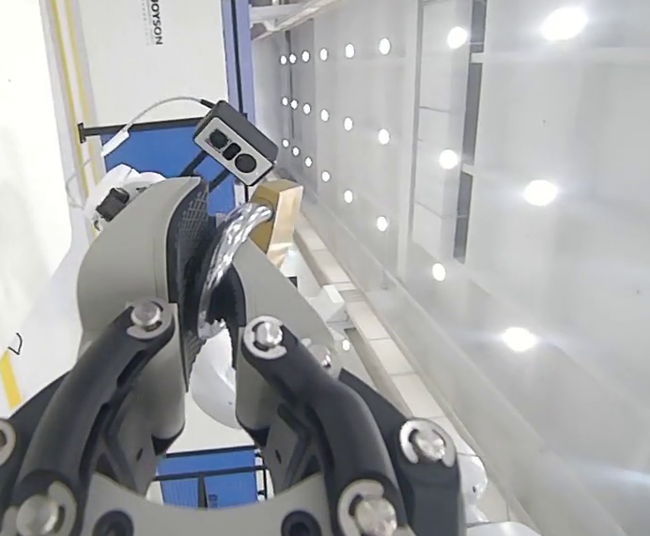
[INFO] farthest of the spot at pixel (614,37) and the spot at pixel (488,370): the spot at pixel (488,370)
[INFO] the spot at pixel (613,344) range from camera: 4.94 m
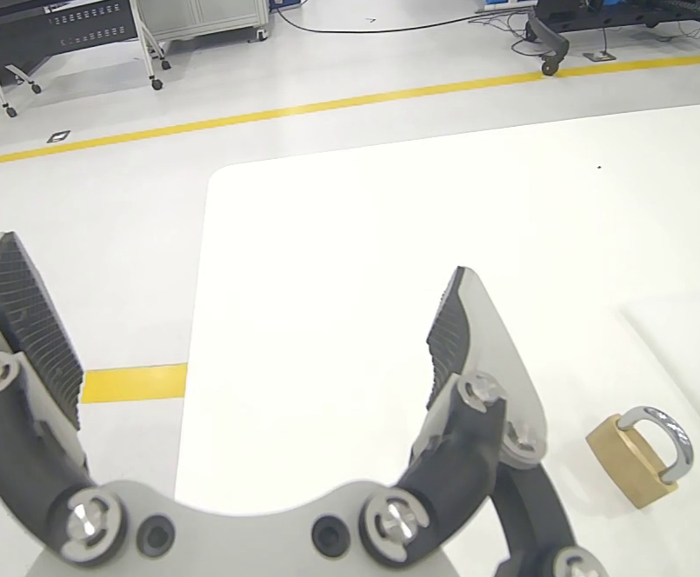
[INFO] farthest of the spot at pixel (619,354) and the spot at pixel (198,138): the spot at pixel (198,138)
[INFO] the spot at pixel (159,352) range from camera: 1.12 m
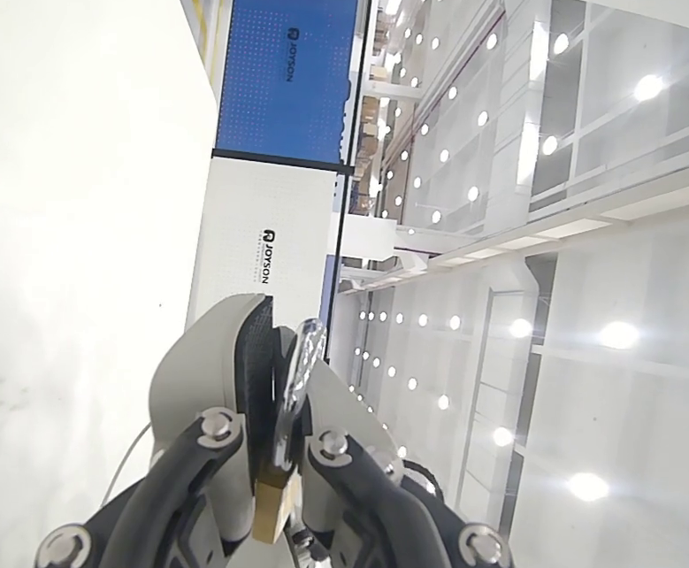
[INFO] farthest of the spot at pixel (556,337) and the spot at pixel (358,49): the spot at pixel (556,337)
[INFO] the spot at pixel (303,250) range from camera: 3.07 m
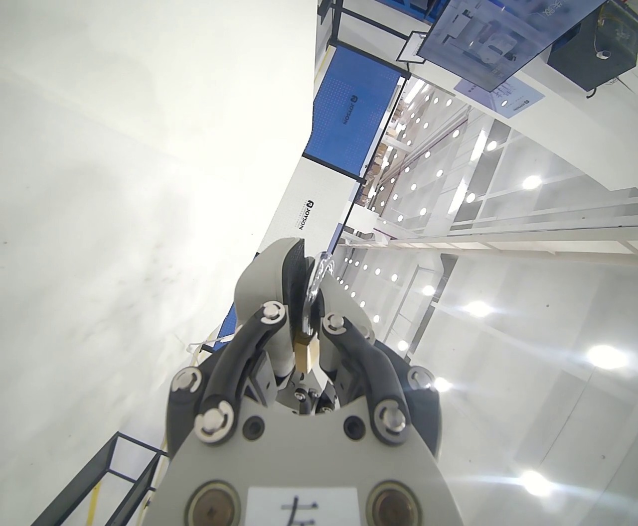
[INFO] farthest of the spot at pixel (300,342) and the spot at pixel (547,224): the spot at pixel (547,224)
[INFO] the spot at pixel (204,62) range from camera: 0.14 m
